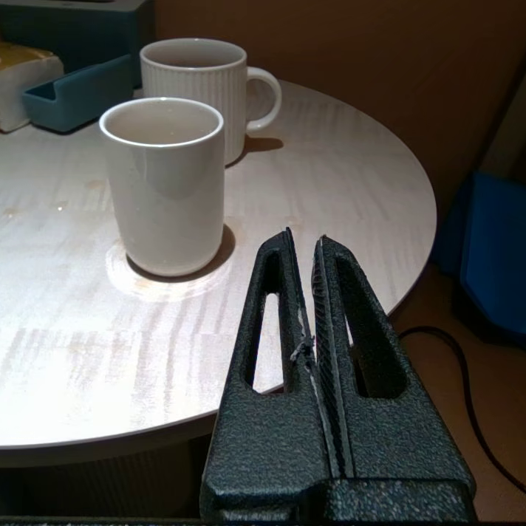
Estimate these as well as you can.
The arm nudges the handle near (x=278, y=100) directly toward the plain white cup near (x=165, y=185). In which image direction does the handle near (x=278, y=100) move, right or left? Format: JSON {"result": "left"}
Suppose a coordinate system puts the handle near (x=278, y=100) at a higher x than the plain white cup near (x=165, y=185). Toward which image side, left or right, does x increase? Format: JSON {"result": "right"}
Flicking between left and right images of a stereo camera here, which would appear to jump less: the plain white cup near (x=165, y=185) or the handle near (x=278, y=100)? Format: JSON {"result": "the handle"}
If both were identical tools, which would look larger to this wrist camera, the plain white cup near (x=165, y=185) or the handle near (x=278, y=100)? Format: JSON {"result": "the plain white cup"}
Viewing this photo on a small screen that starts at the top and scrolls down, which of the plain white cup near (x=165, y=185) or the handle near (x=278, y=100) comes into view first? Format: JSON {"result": "the handle"}
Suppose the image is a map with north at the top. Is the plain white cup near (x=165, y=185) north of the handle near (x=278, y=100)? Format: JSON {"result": "no"}
